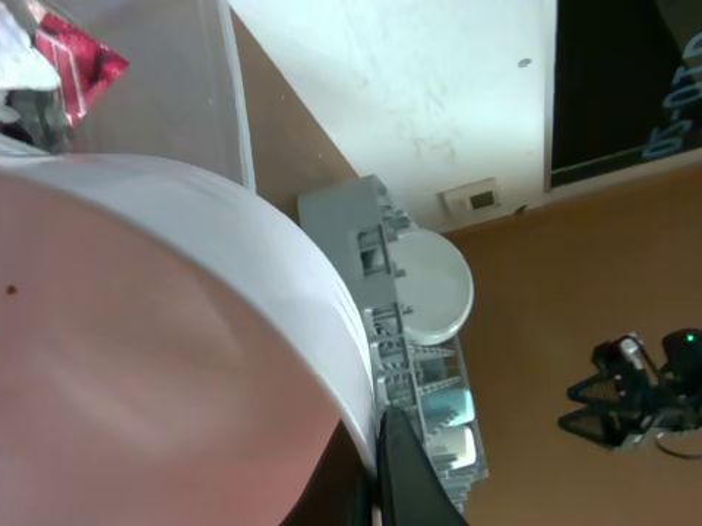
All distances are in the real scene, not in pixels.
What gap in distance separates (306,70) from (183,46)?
41.6cm

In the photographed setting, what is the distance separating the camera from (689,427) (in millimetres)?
556

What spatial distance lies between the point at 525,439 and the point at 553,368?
17.3 cm

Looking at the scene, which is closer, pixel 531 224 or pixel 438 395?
pixel 438 395

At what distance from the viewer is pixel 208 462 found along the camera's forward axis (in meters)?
0.137

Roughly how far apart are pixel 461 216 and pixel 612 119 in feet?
1.354

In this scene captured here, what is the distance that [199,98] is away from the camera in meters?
0.275

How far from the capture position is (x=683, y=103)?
84.9 cm

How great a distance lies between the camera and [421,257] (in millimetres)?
716

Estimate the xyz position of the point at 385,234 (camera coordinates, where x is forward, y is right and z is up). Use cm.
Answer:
(56.5, 4.2, 3.4)

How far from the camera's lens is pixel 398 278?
0.690 meters

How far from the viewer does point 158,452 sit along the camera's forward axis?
13.7cm

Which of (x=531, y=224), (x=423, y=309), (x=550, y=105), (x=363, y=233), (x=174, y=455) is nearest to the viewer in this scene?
(x=174, y=455)

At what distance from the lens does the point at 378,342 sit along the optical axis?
546mm

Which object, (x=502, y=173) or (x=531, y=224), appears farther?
(x=531, y=224)

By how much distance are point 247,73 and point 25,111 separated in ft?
1.168

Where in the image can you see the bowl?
(100, 322)

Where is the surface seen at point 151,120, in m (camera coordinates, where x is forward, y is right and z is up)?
(0.280, -0.115, 0.082)
